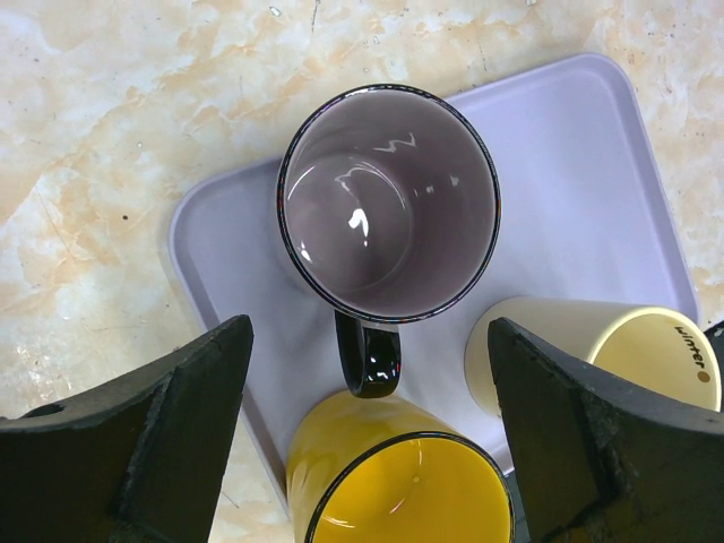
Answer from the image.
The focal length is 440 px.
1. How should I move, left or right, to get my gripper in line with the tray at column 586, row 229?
right
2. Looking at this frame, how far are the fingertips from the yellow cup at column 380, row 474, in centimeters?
13.0 cm
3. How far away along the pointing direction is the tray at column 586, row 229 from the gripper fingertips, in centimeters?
13.2 cm
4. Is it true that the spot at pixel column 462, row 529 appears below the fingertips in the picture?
yes
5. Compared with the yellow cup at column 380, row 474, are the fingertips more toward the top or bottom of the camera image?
top
